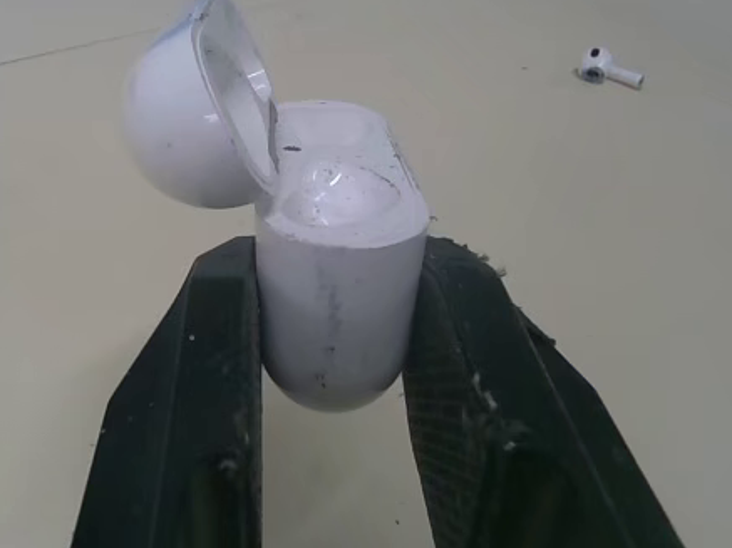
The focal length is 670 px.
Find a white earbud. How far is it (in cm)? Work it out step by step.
Position in the image: (597, 67)
Opposite edges: (581, 60), (643, 80)
Size in pixels = √((643 − 581)² + (80 − 60)²) = 65 px
True size ≈ 3.2 cm
Distance from the camera = focal length × true size / size in pixels = 670 × 3.2 / 65 = 33.0 cm
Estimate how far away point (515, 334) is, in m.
0.069
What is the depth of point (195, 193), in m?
0.077
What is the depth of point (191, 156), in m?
0.072
